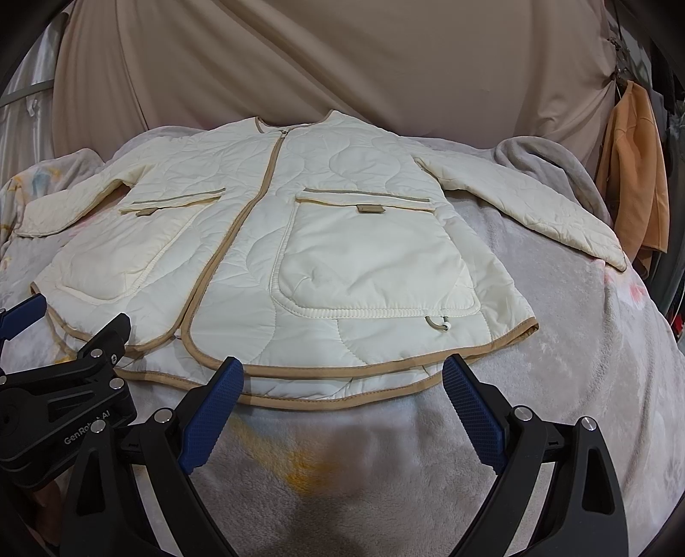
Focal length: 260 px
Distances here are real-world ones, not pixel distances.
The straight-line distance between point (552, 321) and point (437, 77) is 54 centimetres.
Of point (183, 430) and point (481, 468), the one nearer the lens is point (183, 430).
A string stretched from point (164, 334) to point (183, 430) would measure 10 centimetres.
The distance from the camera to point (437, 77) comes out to 42 centimetres.
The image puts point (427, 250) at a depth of 22 centimetres.
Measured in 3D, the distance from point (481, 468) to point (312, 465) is 9 centimetres.
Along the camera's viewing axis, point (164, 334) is 14 centimetres out.
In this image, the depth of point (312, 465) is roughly 11 centimetres.
